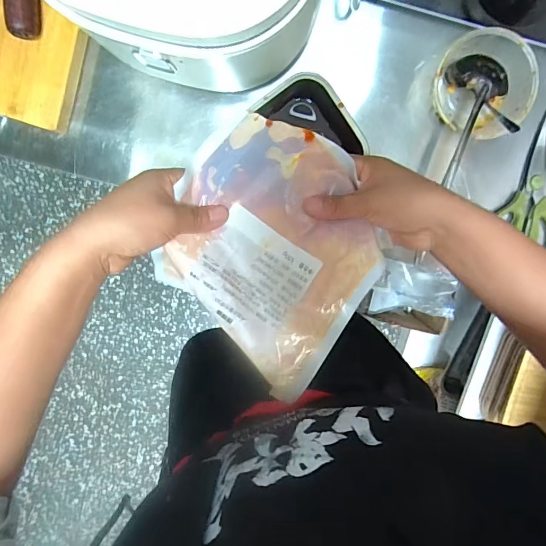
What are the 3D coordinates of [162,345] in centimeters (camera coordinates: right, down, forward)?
(-37.4, 24.6, 135.1)

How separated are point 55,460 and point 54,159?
133.8 centimetres

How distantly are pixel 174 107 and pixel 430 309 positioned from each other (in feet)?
2.701

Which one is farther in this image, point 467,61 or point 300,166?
point 467,61

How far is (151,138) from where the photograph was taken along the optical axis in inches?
19.82

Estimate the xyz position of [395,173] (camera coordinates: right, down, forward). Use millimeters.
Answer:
(102, -83, 332)

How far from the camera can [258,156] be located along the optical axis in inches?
13.55

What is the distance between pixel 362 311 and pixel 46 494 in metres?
1.310

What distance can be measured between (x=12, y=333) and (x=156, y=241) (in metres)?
0.112

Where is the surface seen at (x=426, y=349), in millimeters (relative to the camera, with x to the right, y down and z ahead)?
(484, 241, 1256)

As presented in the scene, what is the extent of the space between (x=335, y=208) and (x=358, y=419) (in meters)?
0.175

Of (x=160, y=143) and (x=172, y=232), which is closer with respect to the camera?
(x=172, y=232)

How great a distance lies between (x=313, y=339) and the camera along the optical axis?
0.341 metres

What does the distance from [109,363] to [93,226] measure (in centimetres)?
122.0

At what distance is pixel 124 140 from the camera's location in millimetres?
501

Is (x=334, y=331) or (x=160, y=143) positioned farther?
(x=160, y=143)

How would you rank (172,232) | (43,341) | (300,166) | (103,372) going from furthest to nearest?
1. (103,372)
2. (300,166)
3. (172,232)
4. (43,341)

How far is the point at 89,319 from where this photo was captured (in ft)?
4.454

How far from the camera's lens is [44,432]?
4.614 feet

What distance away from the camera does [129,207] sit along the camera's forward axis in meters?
0.292

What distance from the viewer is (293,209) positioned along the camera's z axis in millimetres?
352

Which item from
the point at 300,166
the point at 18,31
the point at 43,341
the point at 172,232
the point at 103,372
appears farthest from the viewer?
the point at 103,372

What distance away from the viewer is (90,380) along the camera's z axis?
4.517ft
